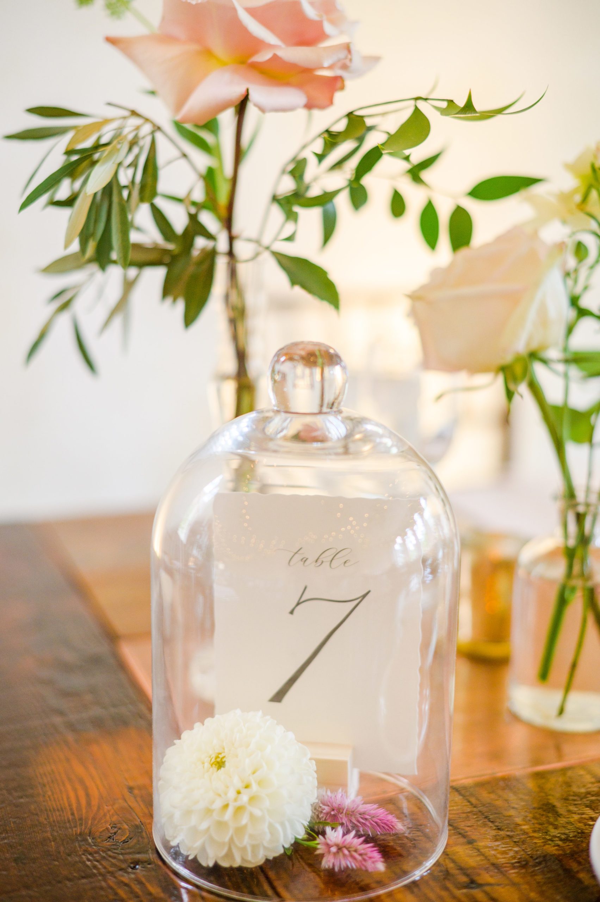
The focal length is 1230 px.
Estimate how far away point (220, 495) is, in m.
0.59
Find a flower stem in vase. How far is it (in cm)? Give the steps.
Pixel: (235, 286)
Endpoints: (238, 416), (246, 94)
Size in the image = √((246 − 238)² + (416 − 94)²) = 322 px
True size ≈ 19.5 cm
Depth = focal length × true size ÷ size in the image = 1230 × 19.5 ÷ 322 = 74.5 cm
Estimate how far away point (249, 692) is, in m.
0.60
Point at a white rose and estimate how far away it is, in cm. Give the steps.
Pixel: (492, 305)
Endpoints: (423, 345), (557, 267)
Size in the image = √((557 − 423)² + (345 − 267)²) = 155 px
True size ≈ 8.4 cm
Depth = focal length × true size ÷ size in the image = 1230 × 8.4 ÷ 155 = 66.7 cm
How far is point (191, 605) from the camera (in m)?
0.61
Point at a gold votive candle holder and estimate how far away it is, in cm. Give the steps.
Pixel: (486, 594)
Endpoints: (483, 659), (491, 533)
Size in the image = √((491 − 483)² + (659 − 533)²) = 126 px
True size ≈ 8.4 cm
Depth = focal length × true size ÷ size in the image = 1230 × 8.4 ÷ 126 = 82.0 cm
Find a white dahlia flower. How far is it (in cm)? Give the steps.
Pixel: (236, 790)
Endpoints: (166, 833), (307, 749)
Size in the image = √((307 − 166)² + (833 − 749)²) = 164 px
True size ≈ 7.4 cm
Depth = focal length × true size ÷ size in the image = 1230 × 7.4 ÷ 164 = 55.5 cm
